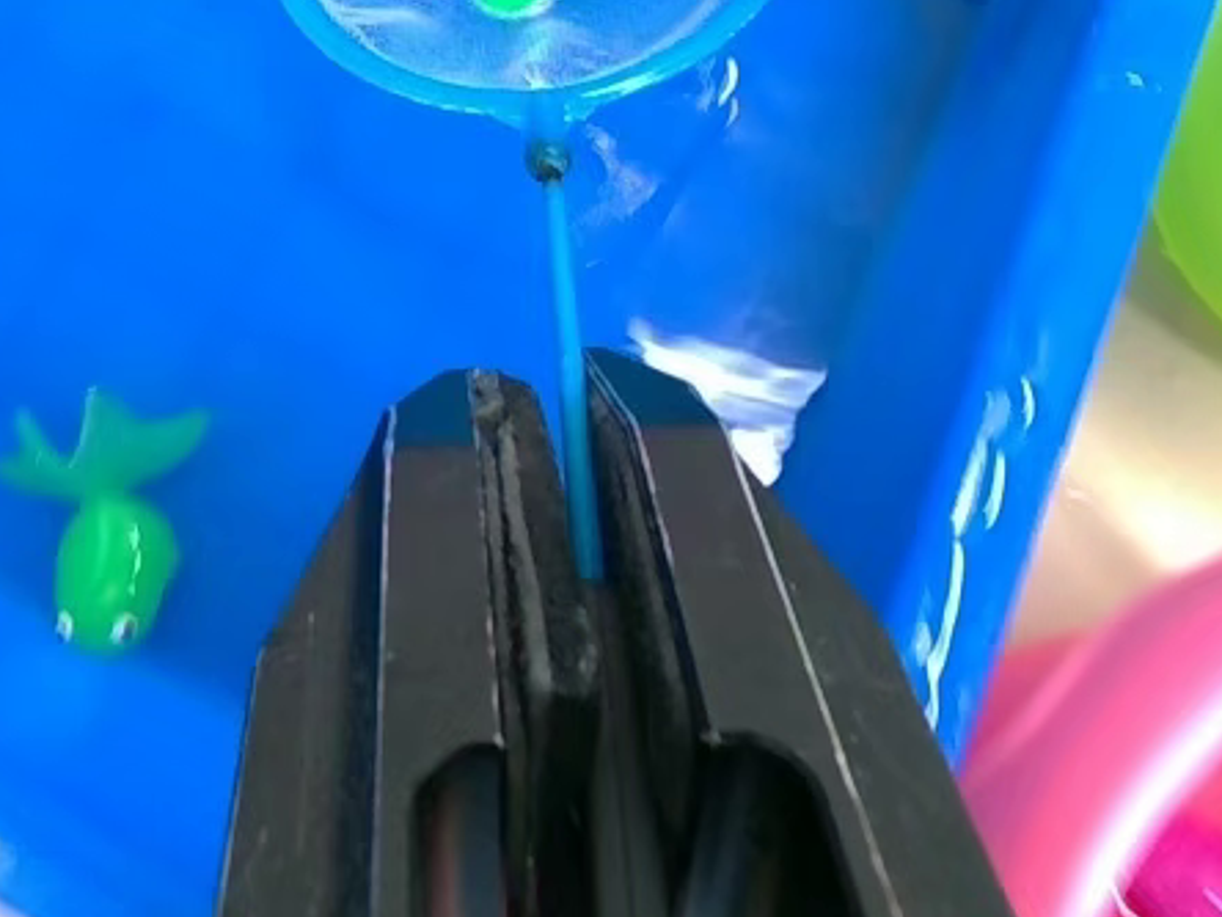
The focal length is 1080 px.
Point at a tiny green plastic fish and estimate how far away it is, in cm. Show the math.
Location: (119, 560)
Edges: (64, 637), (110, 399)
Size in the image = √((110 - 64)² + (637 - 399)²) = 242 px
Actual size ≈ 3.7 cm
Distance from the camera = focal length × actual size / size in the image = 1080 × 3.7 / 242 = 16.5 cm
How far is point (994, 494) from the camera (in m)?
0.100
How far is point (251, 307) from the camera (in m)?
0.184
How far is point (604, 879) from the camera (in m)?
0.062
